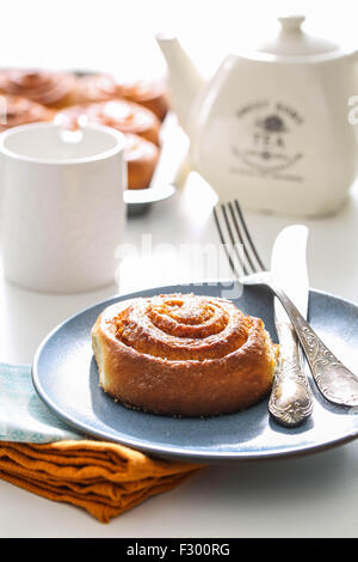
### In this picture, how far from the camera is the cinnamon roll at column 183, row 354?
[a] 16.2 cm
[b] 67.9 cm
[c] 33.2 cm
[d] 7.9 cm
[b] 67.9 cm

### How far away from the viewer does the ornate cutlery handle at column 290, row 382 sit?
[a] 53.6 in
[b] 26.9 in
[b] 26.9 in

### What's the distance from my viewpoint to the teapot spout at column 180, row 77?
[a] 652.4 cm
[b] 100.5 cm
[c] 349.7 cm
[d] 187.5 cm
[b] 100.5 cm

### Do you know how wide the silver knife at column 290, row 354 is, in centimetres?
1.8 cm.

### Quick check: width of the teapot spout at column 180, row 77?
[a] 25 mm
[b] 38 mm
[a] 25 mm

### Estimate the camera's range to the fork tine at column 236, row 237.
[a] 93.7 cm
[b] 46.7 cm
[a] 93.7 cm

